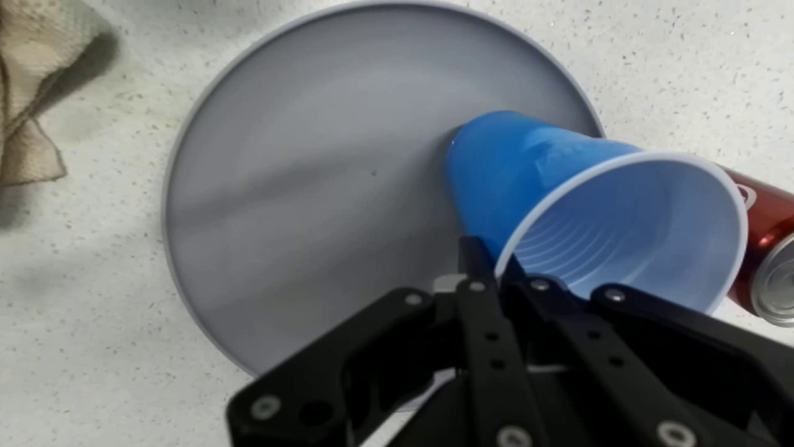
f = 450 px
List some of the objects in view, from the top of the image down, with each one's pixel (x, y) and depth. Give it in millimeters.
1. beige cloth towel: [40, 39], 205 mm
2. gray plate: [306, 185], 263 mm
3. red soda can: [763, 285], 201 mm

